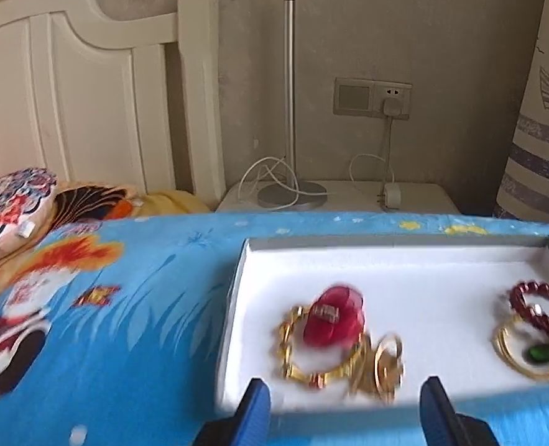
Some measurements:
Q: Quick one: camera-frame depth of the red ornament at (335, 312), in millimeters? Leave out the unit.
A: 231
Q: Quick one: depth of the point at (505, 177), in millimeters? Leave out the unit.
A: 630
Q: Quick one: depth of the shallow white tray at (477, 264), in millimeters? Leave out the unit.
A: 311
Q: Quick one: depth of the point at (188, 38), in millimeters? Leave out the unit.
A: 747
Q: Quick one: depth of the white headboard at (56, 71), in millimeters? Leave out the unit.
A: 817
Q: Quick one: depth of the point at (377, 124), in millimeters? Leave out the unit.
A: 851
